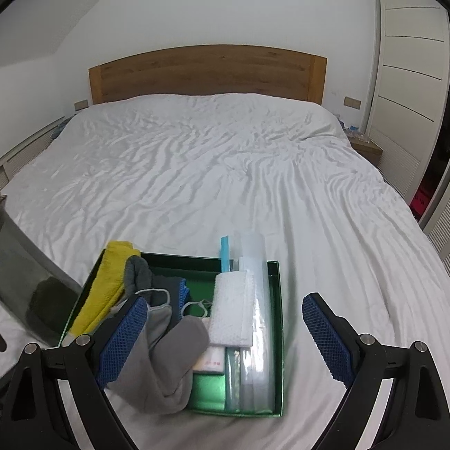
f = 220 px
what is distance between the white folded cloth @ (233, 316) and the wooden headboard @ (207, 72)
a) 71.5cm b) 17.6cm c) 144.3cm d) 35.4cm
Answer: c
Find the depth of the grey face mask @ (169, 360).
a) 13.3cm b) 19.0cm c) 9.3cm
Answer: b
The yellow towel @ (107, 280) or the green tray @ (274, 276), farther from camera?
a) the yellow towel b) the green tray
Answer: b
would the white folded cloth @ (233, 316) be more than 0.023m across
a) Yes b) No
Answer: a
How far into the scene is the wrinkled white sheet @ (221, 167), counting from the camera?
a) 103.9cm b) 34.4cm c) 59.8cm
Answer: c
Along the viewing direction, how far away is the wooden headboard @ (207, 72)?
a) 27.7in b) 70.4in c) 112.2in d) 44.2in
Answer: d
